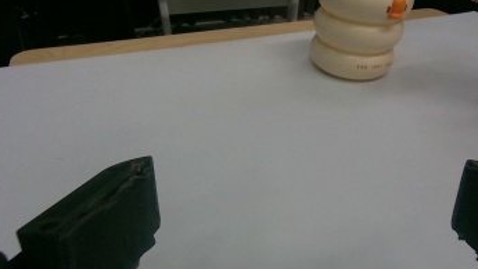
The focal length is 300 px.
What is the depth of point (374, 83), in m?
0.35
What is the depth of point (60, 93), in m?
0.29
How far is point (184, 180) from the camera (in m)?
0.22
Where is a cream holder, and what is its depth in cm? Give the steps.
Pixel: (360, 33)
Edges: (313, 36), (401, 36)
Size in pixels = 401 - 313 = 88 px
True size: about 9.7 cm
Depth = focal length * true size / size in pixels = 300 * 9.7 / 88 = 33.1 cm
